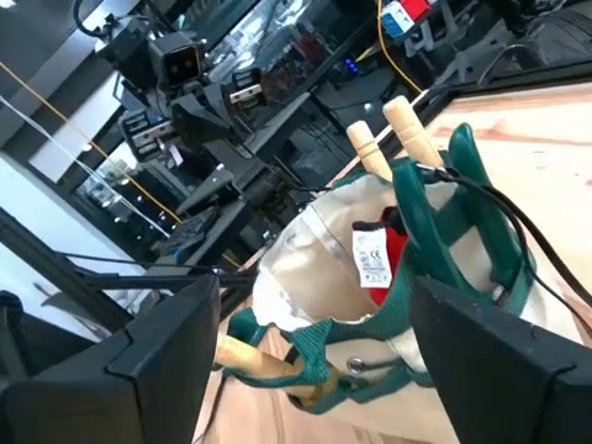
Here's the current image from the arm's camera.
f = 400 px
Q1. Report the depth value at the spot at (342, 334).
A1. 19.6 centimetres

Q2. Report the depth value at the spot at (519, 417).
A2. 6.6 centimetres

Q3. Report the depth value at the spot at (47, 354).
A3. 271.8 centimetres

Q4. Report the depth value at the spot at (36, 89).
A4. 309.4 centimetres

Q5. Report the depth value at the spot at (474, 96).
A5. 66.5 centimetres

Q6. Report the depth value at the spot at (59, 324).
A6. 307.9 centimetres

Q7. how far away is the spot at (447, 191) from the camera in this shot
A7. 20.0 centimetres

